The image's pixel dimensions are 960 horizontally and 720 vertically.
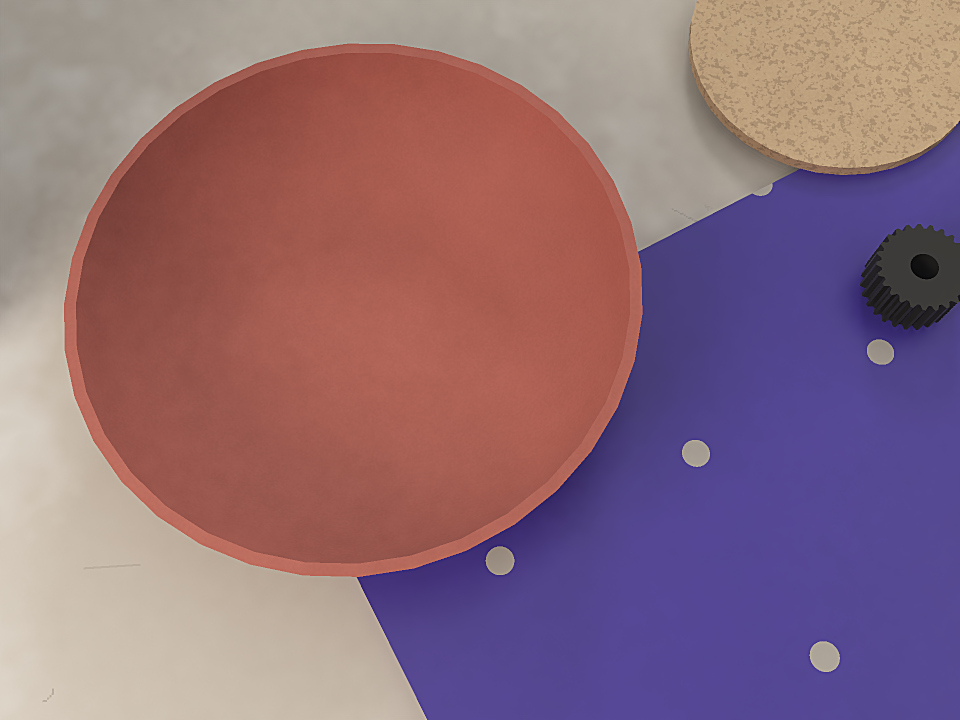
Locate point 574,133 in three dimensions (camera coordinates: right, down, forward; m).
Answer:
(0.025, -0.060, 0.280)

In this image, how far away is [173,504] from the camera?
0.252 m

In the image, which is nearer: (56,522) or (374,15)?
(56,522)

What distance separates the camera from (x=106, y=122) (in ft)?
1.075

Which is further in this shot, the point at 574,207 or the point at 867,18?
the point at 867,18

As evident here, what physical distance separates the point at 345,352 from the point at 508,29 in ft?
0.395

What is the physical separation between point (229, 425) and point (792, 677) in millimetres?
158

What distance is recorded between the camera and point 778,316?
297 millimetres

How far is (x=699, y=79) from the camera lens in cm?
32.0

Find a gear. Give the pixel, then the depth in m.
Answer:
(913, 277), 0.285 m

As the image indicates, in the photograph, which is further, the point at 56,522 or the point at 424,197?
the point at 424,197

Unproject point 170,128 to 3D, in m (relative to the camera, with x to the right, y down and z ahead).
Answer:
(-0.083, -0.062, 0.284)

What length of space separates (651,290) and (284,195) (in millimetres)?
108

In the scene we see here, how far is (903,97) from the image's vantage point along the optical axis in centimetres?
31.6

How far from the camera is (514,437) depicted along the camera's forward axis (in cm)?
27.5

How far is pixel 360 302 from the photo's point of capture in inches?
11.71

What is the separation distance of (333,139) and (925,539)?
0.194m

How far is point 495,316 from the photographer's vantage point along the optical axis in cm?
29.5
